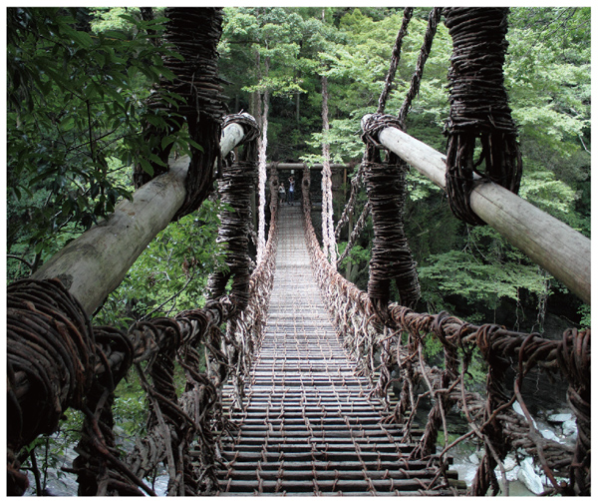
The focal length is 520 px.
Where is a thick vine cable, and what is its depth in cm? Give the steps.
Location: (478, 109)
Opposite edges: (478, 9), (480, 223)
Apparent size = sqrt((480 - 478)^2 + (223 - 9)^2) = 214 px
Actual size ≈ 95.0 cm
Distance from the camera = focal length * actual size / apparent size = 520 * 95.0 / 214 = 230.8 cm
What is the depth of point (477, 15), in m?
2.282
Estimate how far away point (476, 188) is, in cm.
227.3
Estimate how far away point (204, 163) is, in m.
2.388
